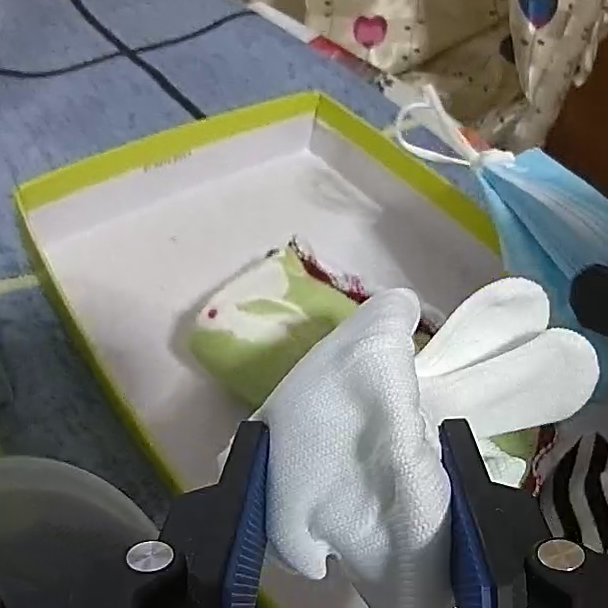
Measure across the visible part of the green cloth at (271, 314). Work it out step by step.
Real span ≈ 4.4 cm
Opposite edges: (213, 374), (312, 274)
Span in pixels = sqrt((312 - 213)^2 + (374 - 274)^2) = 141 px
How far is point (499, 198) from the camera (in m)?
0.191
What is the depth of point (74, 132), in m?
0.283
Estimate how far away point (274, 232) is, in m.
0.255
